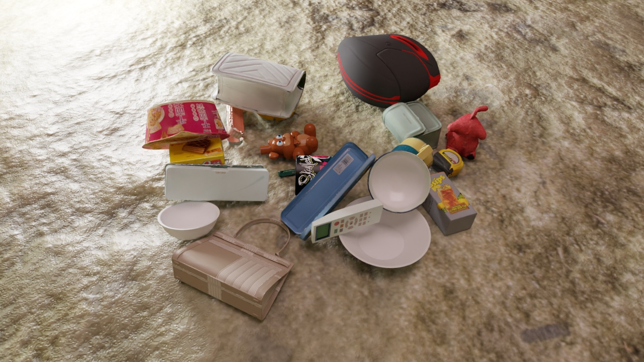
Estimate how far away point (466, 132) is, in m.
1.019
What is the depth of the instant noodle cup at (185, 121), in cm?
96.1
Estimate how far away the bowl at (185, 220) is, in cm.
85.6
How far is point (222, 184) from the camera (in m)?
0.870
